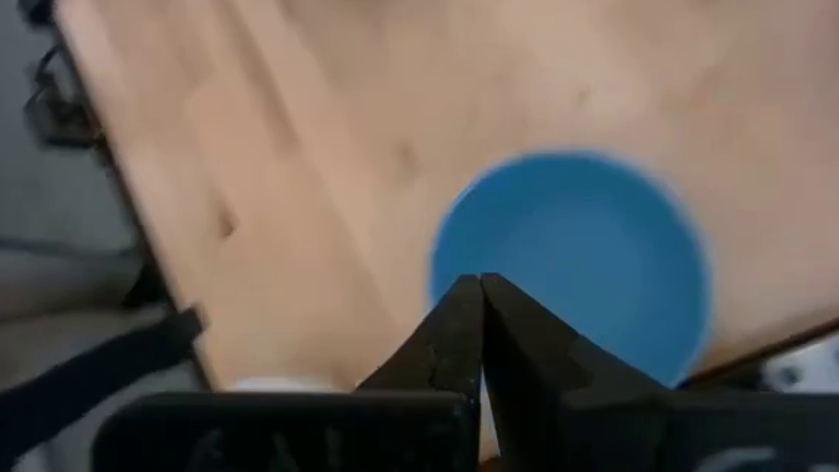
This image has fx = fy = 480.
The along-axis distance from the fingertips to the light blue bowl located at (564,222) works out to 192 millimeters.
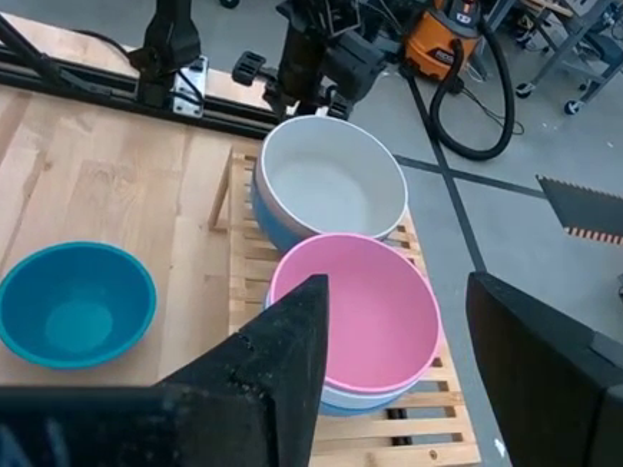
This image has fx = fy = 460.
The along-axis distance from the fingertips to the pink bowl located at (385,321) works out to 272 millimeters.
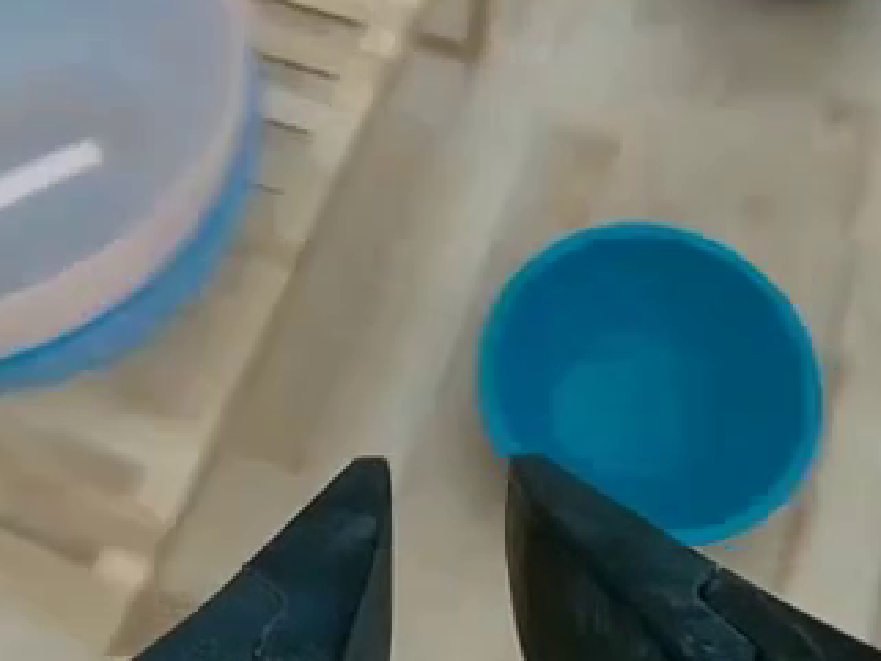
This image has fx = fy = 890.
The along-axis distance from the fingertips to the light blue bowl located at (651,382) works out to 332 millimeters.
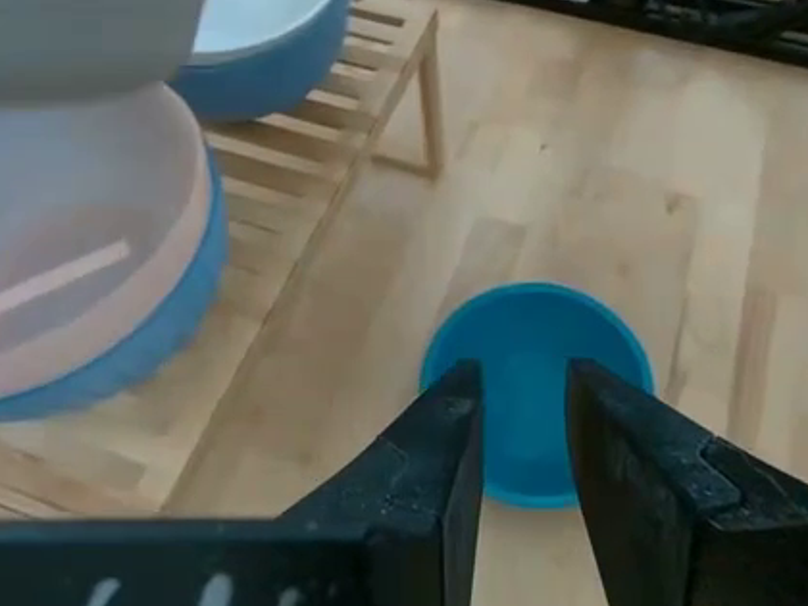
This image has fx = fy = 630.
The along-axis distance from the fingertips to the light blue bowl located at (524,328) works out to 325 millimeters.
